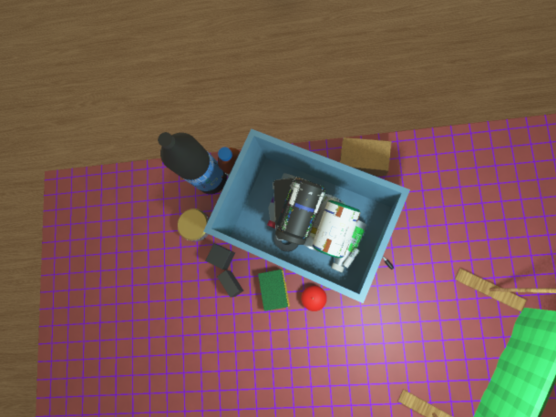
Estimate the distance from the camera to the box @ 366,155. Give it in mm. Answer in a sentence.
It's roughly 1036 millimetres from the lens.
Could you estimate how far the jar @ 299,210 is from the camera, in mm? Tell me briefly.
Roughly 888 millimetres.
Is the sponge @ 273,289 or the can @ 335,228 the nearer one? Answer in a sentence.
The nearer one is the can.
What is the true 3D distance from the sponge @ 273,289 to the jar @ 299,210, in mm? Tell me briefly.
About 245 millimetres.
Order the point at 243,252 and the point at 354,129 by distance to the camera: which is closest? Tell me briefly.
The point at 243,252, by the look of it.
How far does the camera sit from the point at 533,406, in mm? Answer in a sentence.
That's 576 millimetres.
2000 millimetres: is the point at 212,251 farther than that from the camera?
nope
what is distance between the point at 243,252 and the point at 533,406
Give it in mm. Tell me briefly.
Around 698 millimetres.
